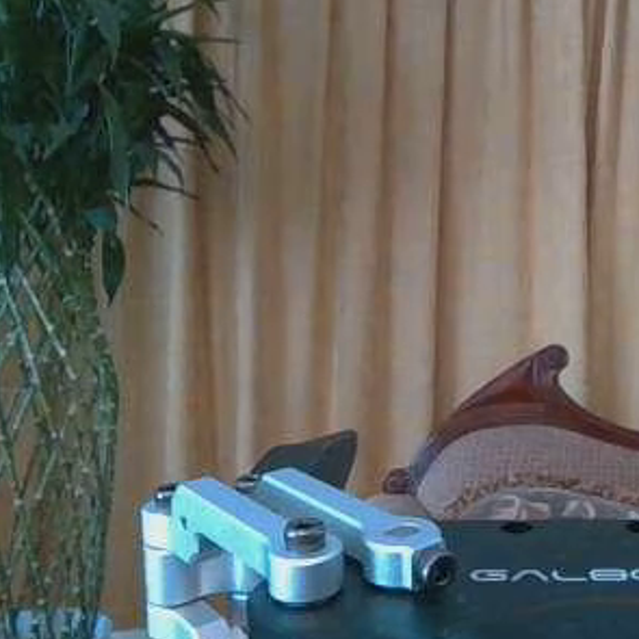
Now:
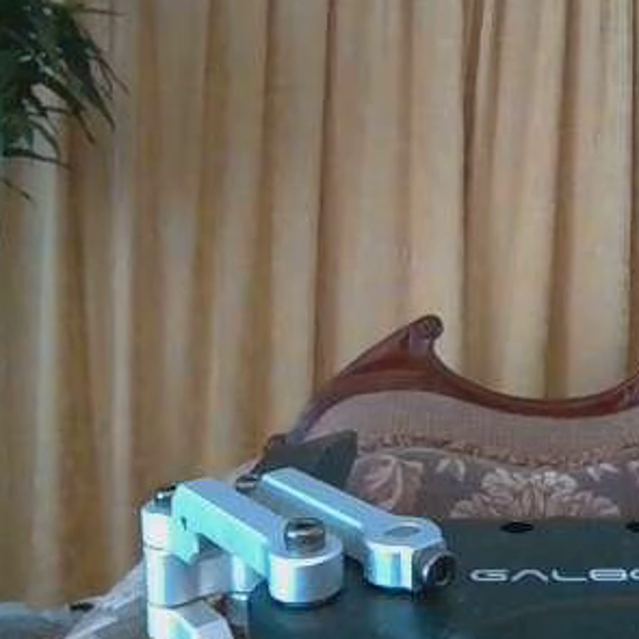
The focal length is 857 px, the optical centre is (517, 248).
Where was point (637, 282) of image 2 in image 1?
out of view
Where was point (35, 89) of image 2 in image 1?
[163, 121]
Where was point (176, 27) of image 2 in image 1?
[297, 56]
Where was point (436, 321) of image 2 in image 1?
[561, 352]
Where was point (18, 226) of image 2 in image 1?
[146, 256]
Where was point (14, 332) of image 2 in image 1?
[144, 361]
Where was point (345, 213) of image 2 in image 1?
[465, 240]
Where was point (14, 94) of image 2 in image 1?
[141, 124]
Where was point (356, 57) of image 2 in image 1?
[474, 80]
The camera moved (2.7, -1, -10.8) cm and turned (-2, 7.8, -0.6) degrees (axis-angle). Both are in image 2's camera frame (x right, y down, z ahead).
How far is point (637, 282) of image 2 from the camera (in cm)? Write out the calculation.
Same point in image 1: out of view, so can't triangulate
Depth by eye: about 245.3 cm
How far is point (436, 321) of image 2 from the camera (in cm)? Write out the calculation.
Same point in image 1: (561, 352)
Lens distortion: small
Without the rotation = (561, 352) rotated by (2, -7.8, 0.6) degrees = (443, 322)
Parallax in x = 443 - 436 = 7 px, too small to triangulate
Depth by eye: about 189.9 cm
